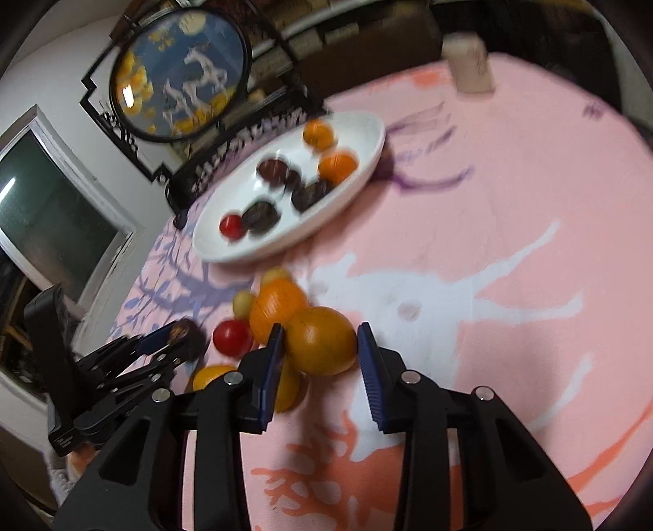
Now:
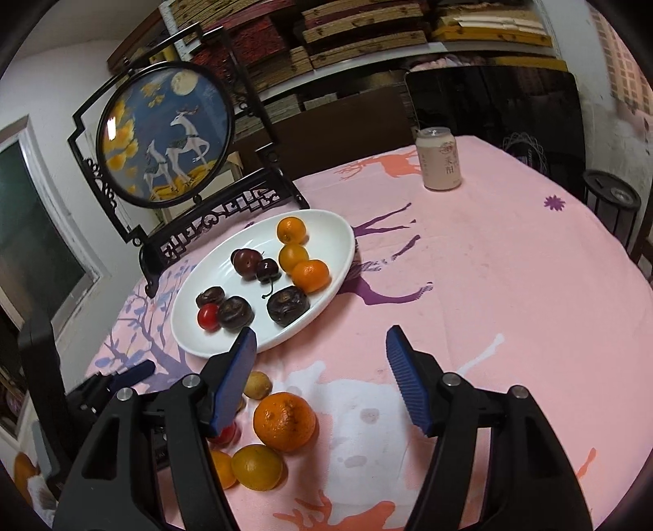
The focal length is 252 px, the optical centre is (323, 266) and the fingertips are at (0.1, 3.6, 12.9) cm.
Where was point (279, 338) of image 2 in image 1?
[302, 227]
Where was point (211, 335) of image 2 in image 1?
[235, 243]
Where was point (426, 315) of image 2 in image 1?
[471, 197]
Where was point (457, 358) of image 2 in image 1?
[509, 243]
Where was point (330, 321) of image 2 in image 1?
[362, 210]
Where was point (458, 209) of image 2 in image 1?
[494, 108]
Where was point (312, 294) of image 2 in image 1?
[341, 186]
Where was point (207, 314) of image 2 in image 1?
[230, 222]
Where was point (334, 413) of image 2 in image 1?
[365, 310]
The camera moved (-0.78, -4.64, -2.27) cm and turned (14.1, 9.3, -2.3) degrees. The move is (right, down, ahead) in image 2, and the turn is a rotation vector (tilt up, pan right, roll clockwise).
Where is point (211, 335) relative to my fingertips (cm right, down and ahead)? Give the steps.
Match in image 1: (235, 243)
Lens distortion: too large to triangulate
Estimated depth: about 26.6 cm
Right of the camera: about -13.1 cm
Down from the camera: about 8.0 cm
Offset = (right, down, depth) - fingertips = (-13.1, 8.0, 26.6) - (0.1, 3.6, 12.9) = (-13.2, 4.4, 13.7) cm
Between the fingers? no
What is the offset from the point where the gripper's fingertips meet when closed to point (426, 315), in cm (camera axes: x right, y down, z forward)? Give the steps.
Match in image 1: (471, 197)
Lens distortion: too large to triangulate
Estimated depth: about 20.0 cm
Right of the camera: about 8.9 cm
Down from the camera: about 4.2 cm
Offset = (right, down, depth) - fingertips = (8.9, 4.2, 20.0) - (0.1, 3.6, 12.9) = (8.8, 0.6, 7.1) cm
Between the fingers? no
